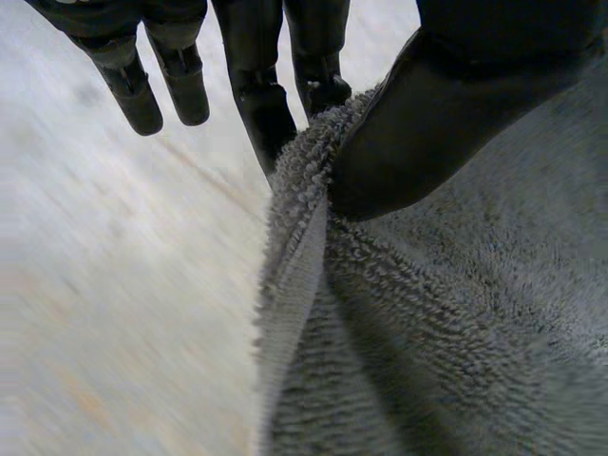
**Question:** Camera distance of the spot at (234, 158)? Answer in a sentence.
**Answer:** From the lens, the spot at (234, 158) is about 65.9 centimetres away.

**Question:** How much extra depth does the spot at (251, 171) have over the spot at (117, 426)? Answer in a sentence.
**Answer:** Along the depth axis, the spot at (251, 171) lies beyond the spot at (117, 426) by 18.7 centimetres.

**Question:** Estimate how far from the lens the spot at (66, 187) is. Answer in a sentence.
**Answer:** The spot at (66, 187) has a depth from the camera of 60.7 centimetres.

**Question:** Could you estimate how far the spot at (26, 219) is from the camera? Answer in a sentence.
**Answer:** In this image, the depth of the spot at (26, 219) is roughly 57.7 centimetres.

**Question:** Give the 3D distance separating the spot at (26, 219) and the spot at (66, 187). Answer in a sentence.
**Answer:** Going straight from the spot at (26, 219) to the spot at (66, 187) covers 7.6 centimetres.

